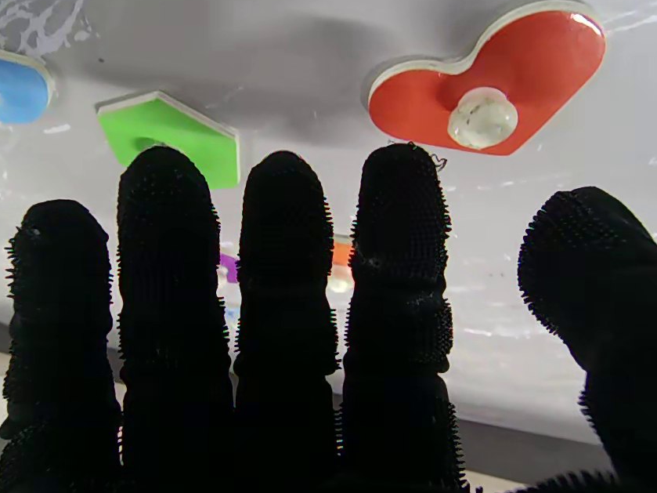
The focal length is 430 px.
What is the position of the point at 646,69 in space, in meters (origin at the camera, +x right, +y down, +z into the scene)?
(0.066, -0.037, 0.096)

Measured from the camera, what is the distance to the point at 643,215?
14.3 centimetres

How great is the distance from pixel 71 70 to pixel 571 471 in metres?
0.708

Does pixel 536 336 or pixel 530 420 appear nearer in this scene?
pixel 536 336

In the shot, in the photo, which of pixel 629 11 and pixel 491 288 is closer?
pixel 629 11

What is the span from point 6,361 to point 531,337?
700 mm

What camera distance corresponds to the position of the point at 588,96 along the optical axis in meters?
0.104

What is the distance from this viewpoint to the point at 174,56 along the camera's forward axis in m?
0.105

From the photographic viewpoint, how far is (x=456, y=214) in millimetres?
157

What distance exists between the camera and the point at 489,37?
92 millimetres

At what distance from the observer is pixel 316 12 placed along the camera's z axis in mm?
91

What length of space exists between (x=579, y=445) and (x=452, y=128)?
2.140 feet

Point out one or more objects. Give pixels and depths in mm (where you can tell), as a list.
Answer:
- green pentagon (174, 138)
- red heart (487, 83): 101 mm

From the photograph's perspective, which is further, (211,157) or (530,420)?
(530,420)

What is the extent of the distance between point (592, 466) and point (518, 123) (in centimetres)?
65.1

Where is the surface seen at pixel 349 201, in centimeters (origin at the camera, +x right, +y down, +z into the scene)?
(0.7, -1.6, 15.8)

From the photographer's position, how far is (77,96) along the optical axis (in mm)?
122

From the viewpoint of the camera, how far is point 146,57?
0.106 m
